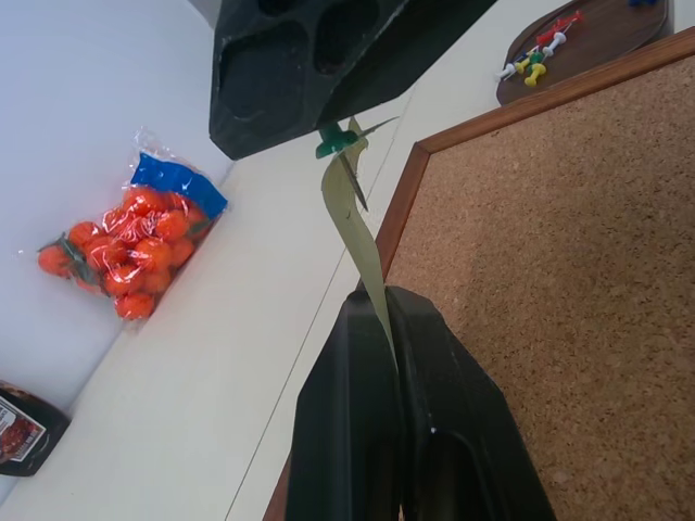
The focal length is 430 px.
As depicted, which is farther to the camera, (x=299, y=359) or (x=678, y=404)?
(x=299, y=359)

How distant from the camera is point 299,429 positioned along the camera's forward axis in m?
0.061

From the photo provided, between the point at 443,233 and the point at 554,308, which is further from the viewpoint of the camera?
the point at 443,233

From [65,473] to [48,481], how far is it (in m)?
0.037

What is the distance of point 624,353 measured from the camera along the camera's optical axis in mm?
130

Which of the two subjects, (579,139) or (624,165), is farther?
(579,139)

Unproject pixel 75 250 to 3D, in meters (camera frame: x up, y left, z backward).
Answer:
(0.015, 0.319, -0.494)

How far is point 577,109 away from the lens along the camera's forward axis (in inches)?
8.41

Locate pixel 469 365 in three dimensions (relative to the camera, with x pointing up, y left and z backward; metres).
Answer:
(-0.016, -0.019, -0.068)

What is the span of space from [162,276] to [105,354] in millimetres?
135

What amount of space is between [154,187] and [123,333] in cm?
19.3

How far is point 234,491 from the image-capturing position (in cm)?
22.7

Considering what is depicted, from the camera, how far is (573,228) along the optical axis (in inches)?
6.76

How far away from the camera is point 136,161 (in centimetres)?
60.5

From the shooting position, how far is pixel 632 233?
0.153 m

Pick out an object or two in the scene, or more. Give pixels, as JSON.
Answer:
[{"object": "green note", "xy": [363, 232]}, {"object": "green pushpin", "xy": [331, 142]}]

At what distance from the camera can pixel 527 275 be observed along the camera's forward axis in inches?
6.80

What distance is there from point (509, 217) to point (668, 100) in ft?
0.259
